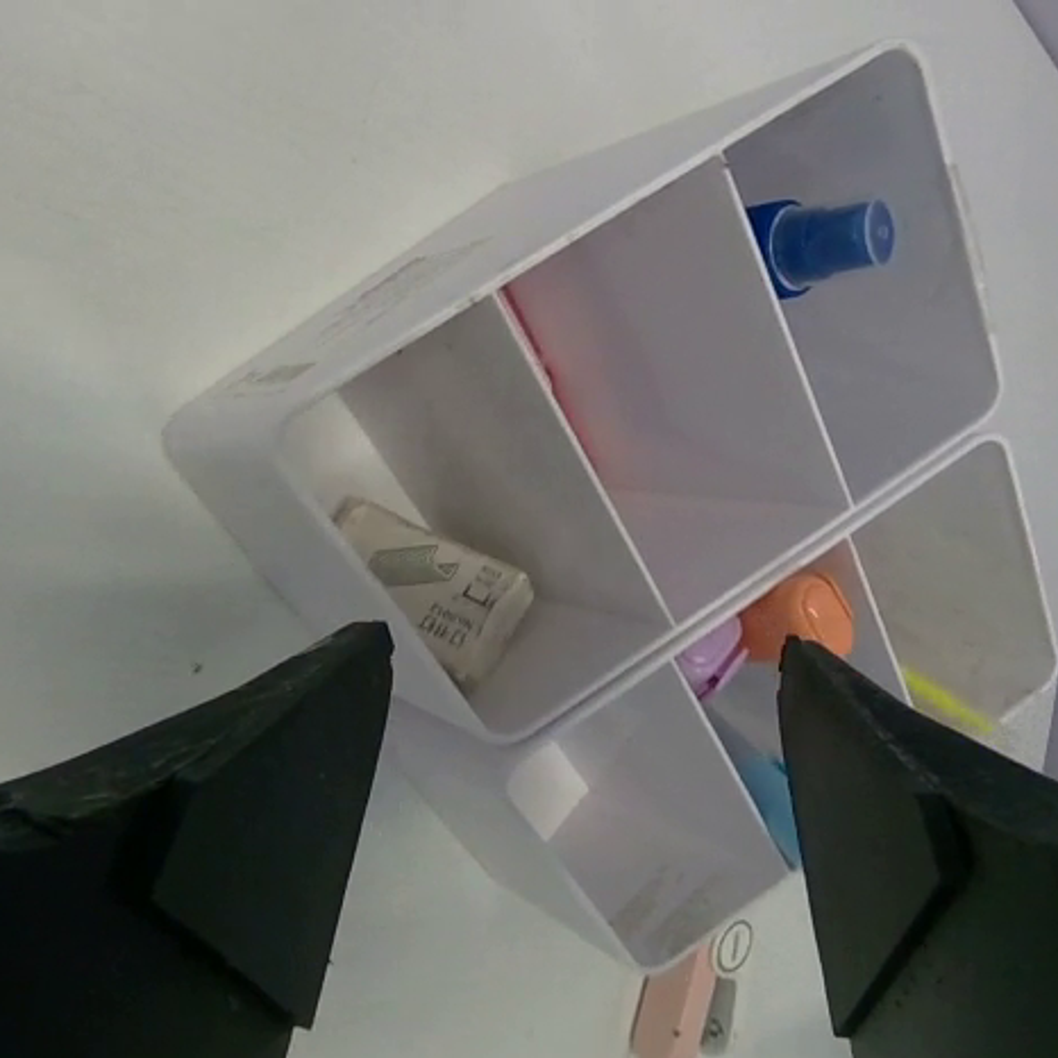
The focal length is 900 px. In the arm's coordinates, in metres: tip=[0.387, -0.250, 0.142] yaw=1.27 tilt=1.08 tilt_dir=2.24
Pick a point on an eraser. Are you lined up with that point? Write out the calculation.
Eraser: at (437, 591)
Where the gripper would land, going straight down: (321, 604)
Error right in the image ~ 0.030 m
Error up in the image ~ 0.002 m
Image right, in the arm's axes = (cos(yaw), sin(yaw)) = (cos(1.27), sin(1.27)) = (0.296, 0.955)
Image up, in the arm's axes = (-sin(yaw), cos(yaw)) = (-0.955, 0.296)
Move = error right * image right + error up * image up = 0.030 * (0.296, 0.955) + 0.002 * (-0.955, 0.296) = (0.007, 0.029) m
New position = tip + move = (0.387, -0.250) + (0.007, 0.029) = (0.394, -0.221) m
Distance to move = sqrt(0.007**2 + 0.029**2) = 0.030 m
Lined up (within 0.02 m)? 0.030 >= 0.02, so no
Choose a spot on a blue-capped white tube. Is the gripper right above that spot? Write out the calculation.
Blue-capped white tube: at (820, 239)
Where the gripper would land, going straight down: (321, 604)
Error right in the image ~ 0.069 m
Error up in the image ~ 0.082 m
Image right, in the arm's axes = (cos(yaw), sin(yaw)) = (cos(1.27), sin(1.27)) = (0.296, 0.955)
Image up, in the arm's axes = (-sin(yaw), cos(yaw)) = (-0.955, 0.296)
Move = error right * image right + error up * image up = 0.069 * (0.296, 0.955) + 0.082 * (-0.955, 0.296) = (-0.058, 0.090) m
New position = tip + move = (0.387, -0.250) + (-0.058, 0.090) = (0.329, -0.160) m
Distance to move = sqrt((-0.058)**2 + 0.090**2) = 0.107 m
Lined up (within 0.02 m)? 0.107 >= 0.02, so no
